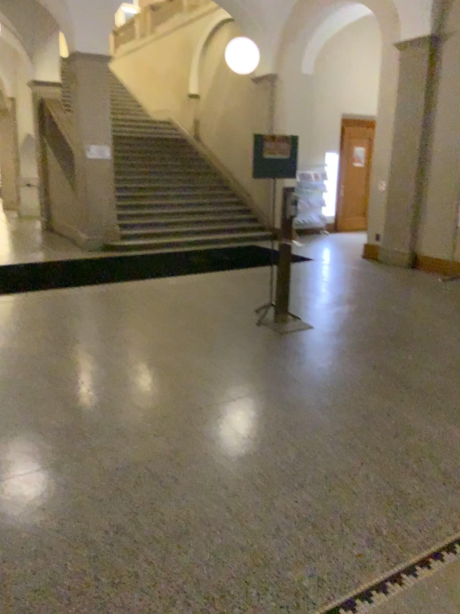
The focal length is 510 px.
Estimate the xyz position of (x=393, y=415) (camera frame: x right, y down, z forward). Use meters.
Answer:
(1.06, 0.74, 3.31)

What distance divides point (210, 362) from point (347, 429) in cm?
140

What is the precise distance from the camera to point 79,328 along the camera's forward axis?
4.98 meters

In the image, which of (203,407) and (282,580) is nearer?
(282,580)

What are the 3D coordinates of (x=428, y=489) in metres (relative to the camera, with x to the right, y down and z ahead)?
(0.99, 0.94, 2.54)

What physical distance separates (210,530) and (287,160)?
12.0ft

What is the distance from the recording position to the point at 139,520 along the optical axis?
7.48 feet

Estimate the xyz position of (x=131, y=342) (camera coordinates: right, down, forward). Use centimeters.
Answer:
(-88, 38, 460)

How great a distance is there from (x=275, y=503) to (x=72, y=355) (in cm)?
246

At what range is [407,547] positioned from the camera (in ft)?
7.06

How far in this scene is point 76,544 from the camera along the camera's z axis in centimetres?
213

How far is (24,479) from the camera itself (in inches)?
101

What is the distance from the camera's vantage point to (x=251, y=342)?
4.62 m

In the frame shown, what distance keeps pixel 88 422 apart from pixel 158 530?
112cm

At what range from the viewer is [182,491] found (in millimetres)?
2490

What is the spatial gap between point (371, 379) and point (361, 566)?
1.98m

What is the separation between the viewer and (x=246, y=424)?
125 inches

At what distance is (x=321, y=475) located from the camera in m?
2.65

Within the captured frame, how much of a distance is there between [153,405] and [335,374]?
1.45 metres
